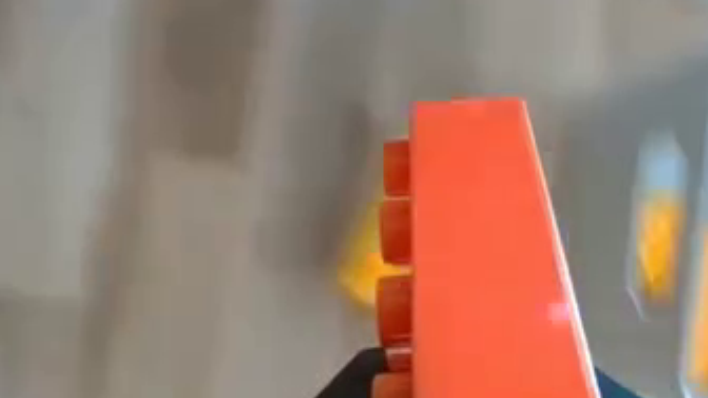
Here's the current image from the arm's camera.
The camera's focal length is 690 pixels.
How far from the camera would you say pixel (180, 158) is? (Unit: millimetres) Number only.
228
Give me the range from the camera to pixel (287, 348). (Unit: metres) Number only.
0.241
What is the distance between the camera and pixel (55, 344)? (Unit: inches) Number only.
8.3
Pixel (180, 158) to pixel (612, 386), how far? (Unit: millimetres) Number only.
172
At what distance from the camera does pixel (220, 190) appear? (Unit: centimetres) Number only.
23.3
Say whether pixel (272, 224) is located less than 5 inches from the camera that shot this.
no
